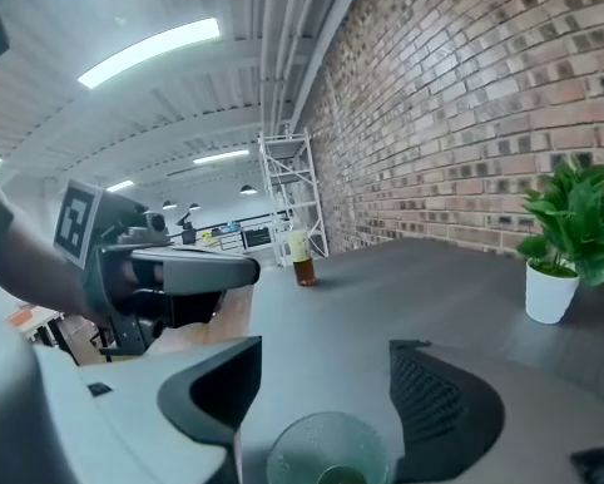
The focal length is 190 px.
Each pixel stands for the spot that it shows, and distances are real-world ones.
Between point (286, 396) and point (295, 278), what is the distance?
1.472 ft

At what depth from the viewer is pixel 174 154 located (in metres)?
3.908

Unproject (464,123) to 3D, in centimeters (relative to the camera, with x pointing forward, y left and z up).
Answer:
(45.7, -55.1, 42.5)

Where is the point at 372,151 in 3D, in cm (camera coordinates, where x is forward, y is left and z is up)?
(105.4, -42.7, 56.8)

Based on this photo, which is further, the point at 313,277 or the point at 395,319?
the point at 313,277

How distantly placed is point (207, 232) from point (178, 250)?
3.038 metres

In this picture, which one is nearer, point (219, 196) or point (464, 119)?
point (464, 119)

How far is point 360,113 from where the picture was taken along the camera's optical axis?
1069mm

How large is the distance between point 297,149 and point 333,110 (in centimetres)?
125.9

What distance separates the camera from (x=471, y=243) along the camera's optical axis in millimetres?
544

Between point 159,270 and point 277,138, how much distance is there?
2455mm

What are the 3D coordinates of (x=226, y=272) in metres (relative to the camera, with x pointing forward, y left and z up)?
(0.146, 0.061, -0.024)

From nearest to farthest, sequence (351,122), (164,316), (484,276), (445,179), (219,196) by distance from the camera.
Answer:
1. (164,316)
2. (484,276)
3. (445,179)
4. (351,122)
5. (219,196)

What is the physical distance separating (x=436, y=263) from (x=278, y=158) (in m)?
2.887

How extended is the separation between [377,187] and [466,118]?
0.672 metres

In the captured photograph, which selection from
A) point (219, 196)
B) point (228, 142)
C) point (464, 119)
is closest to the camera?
point (464, 119)

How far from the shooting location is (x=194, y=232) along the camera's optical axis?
3.957m

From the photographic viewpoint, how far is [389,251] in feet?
2.424

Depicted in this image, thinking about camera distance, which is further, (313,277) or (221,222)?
(221,222)

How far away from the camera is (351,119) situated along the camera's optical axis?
3.899 ft

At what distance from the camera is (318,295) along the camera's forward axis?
503 millimetres

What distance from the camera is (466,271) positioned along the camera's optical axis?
411 millimetres

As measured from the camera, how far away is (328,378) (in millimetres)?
236
